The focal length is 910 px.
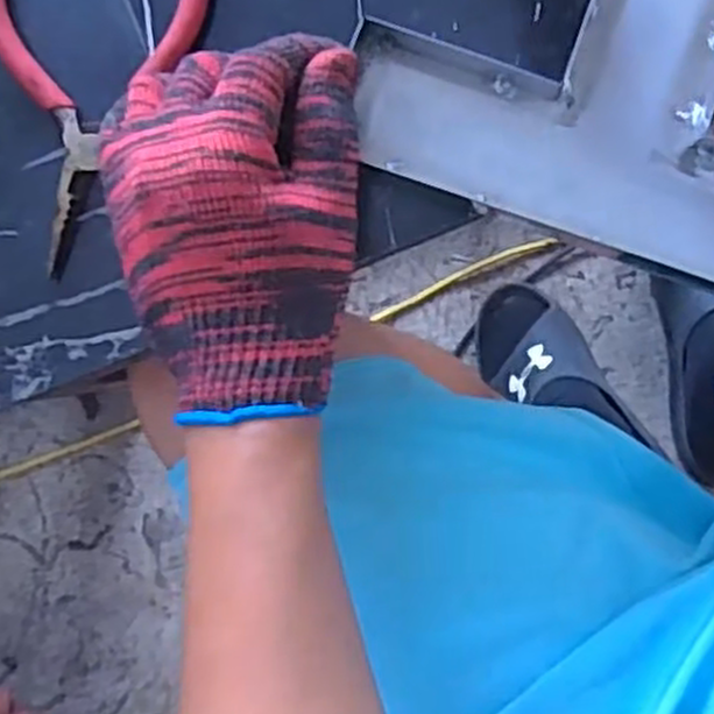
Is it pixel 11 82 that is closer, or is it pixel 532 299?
pixel 11 82

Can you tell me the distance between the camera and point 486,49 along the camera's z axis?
384 mm

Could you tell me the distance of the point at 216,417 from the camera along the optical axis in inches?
13.61

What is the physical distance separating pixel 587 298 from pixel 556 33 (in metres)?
0.601

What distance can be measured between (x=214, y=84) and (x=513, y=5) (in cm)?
13.9

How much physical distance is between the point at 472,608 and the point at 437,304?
0.555 metres

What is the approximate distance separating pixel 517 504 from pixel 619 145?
0.190 meters

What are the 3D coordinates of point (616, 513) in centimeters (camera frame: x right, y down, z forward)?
(13.9, 8.2, 48.9)

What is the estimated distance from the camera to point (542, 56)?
14.98 inches

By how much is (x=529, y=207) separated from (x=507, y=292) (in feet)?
1.918

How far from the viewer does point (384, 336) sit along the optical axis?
0.578 metres

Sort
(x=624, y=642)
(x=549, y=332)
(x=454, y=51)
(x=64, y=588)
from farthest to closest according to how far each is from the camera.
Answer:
(x=64, y=588), (x=549, y=332), (x=624, y=642), (x=454, y=51)

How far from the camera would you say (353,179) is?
13.81 inches

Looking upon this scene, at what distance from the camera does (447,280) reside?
97.7cm

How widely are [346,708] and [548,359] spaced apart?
0.597 meters

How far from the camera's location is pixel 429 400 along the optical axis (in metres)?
0.476

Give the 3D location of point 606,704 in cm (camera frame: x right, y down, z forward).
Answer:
(11.7, 16.0, 43.8)

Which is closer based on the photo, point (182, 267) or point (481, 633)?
point (182, 267)

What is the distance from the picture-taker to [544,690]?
1.430ft

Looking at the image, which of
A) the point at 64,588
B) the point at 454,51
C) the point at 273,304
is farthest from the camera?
the point at 64,588

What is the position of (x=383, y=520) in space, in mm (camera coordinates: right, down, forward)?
(14, 77, 451)

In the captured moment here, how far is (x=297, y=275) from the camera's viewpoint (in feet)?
1.106

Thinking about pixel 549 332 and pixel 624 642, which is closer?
pixel 624 642
